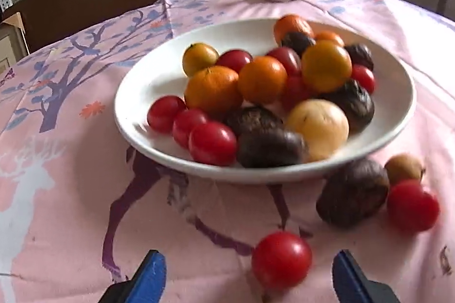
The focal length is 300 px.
Relative to the red tomato near (281, 263), the dark wrinkled fruit near (353, 195) is, in the camera's directions, 38 millimeters right, 30 millimeters up and 12 millimeters forward.
Pushing the dark wrinkled fruit near (353, 195) to the white plate near (156, 76) moves it, in depth from the camera, farther
Taking the red tomato near (281, 263) as reference, the white plate near (156, 76) appears on the left side in the photo.
Sliding the white plate near (156, 76) over to the red tomato near (281, 263) would move it in the image in this vertical direction: down.
